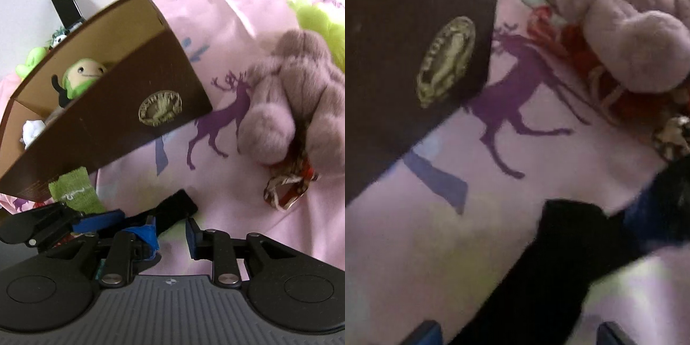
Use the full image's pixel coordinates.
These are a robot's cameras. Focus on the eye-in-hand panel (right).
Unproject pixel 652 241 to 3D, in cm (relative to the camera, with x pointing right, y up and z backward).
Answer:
(3.7, -1.8, -11.5)

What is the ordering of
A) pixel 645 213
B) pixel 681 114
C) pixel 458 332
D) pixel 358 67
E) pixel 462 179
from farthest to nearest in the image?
1. pixel 681 114
2. pixel 462 179
3. pixel 458 332
4. pixel 358 67
5. pixel 645 213

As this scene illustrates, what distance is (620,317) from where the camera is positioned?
6.66 inches

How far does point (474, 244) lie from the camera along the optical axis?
183mm

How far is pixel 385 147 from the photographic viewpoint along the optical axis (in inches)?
7.30

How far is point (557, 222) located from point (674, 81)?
89mm

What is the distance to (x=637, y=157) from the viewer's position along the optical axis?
0.23m

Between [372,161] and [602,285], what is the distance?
112 mm

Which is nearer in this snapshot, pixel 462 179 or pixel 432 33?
pixel 432 33

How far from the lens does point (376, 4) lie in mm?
124

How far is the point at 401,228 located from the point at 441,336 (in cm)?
6.3

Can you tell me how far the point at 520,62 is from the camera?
26.5cm

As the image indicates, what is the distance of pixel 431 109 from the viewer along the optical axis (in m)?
0.20

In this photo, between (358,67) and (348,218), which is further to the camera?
(348,218)

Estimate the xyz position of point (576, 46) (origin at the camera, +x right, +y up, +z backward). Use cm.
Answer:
(3.5, 7.7, -25.6)

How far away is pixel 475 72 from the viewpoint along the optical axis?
0.743 ft

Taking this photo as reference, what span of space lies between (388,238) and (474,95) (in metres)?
0.10
